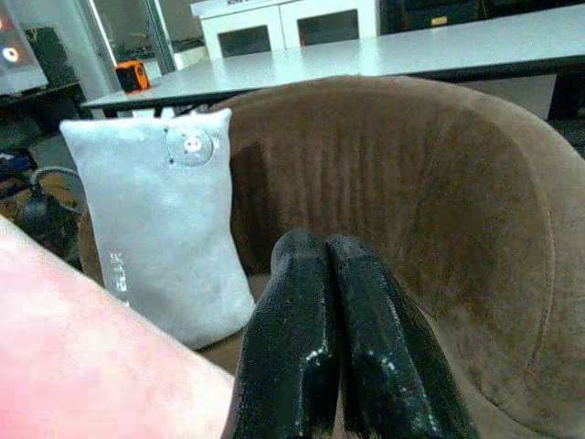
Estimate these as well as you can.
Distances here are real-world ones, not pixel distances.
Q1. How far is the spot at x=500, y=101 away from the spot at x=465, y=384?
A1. 42.8 centimetres.

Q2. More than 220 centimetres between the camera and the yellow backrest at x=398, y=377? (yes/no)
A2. I can't tell, because I don't see any yellow backrest.

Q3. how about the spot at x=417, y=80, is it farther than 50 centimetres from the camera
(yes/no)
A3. Yes.

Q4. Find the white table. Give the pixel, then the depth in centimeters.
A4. x=366, y=56, 99.0 centimetres

